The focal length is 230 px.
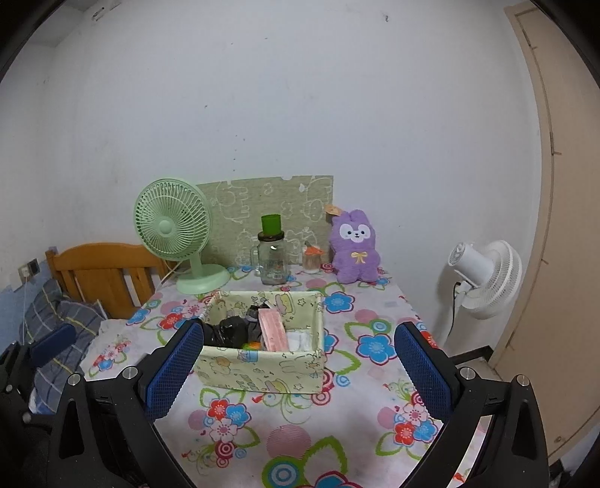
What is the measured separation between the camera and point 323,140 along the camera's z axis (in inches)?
24.40

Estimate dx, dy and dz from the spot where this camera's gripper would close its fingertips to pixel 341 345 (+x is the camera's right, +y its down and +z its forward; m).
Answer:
(0.079, 0.127, 0.272)

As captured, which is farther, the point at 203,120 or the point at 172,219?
the point at 203,120

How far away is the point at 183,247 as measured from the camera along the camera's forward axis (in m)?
0.513

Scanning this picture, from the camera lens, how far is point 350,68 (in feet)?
1.710

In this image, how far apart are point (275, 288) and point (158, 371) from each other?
0.552 metres

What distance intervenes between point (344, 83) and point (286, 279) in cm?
62.1

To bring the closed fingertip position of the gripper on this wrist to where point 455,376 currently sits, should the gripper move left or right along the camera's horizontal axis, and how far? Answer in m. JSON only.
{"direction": "right", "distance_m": 0.057}

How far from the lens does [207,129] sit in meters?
0.596

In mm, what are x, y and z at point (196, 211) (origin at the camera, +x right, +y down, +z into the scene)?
(-235, -104, 489)

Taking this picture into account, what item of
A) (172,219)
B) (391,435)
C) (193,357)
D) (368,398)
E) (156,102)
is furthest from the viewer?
(156,102)

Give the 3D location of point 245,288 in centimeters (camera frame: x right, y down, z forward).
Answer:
(-14.6, 8.7, 62.1)

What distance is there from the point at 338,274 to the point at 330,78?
1.942 feet

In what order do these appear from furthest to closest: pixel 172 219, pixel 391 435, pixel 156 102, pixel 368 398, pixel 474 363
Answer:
pixel 474 363, pixel 156 102, pixel 172 219, pixel 368 398, pixel 391 435

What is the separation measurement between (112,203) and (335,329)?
900mm

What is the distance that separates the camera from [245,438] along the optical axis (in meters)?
0.232

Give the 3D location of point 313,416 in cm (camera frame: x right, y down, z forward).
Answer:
(2.1, 22.2, 26.7)

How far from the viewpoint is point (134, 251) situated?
2.303 ft

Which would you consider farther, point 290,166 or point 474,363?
point 474,363

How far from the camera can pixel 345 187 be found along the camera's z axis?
2.214 feet

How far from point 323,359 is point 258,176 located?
56.0 centimetres

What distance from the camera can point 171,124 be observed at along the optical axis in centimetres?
58.0

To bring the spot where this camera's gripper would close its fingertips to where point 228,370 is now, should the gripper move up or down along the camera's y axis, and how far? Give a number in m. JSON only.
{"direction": "down", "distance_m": 0.118}

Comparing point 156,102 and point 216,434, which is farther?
point 156,102

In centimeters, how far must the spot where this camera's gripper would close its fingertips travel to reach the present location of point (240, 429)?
24.3

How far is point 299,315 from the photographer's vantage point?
412mm

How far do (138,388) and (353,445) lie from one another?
0.281 metres
